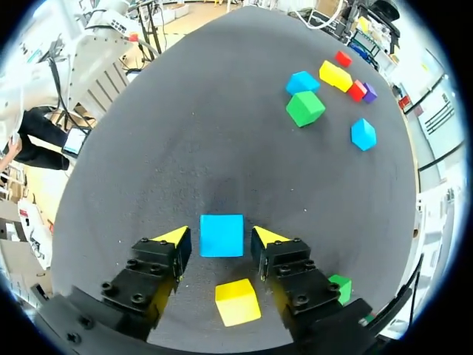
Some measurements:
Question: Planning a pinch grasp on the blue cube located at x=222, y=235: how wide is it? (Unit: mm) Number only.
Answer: 30

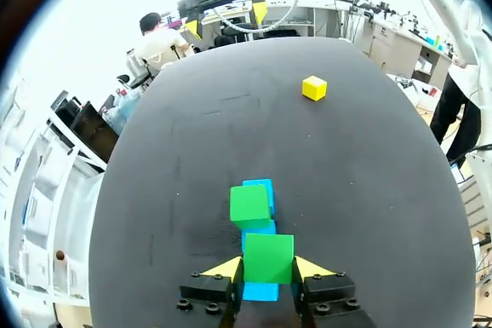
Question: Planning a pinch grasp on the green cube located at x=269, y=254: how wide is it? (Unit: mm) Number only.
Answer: 31

